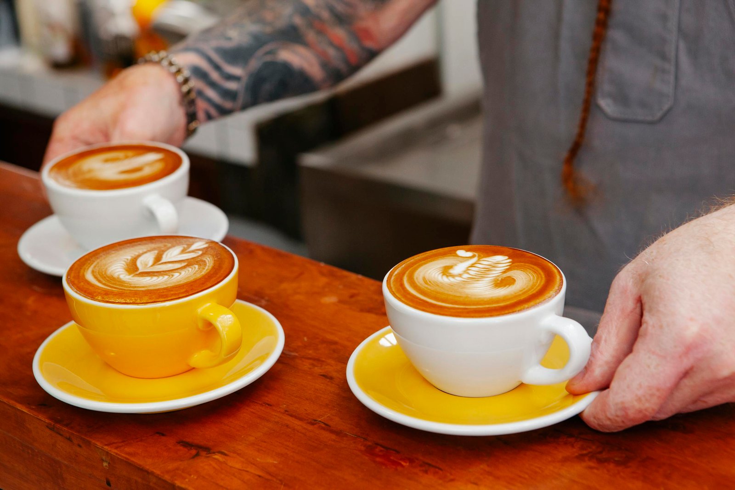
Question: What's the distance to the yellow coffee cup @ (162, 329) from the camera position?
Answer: I'd say 615 mm.

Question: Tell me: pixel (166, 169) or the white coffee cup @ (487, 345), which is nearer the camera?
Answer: Going with the white coffee cup @ (487, 345).

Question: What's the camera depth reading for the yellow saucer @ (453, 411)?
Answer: Estimated at 603 mm.

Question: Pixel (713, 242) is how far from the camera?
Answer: It's roughly 618 mm from the lens.

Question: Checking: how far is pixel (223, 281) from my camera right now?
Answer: 633 mm or so.

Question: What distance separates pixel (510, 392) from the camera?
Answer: Around 619 mm.

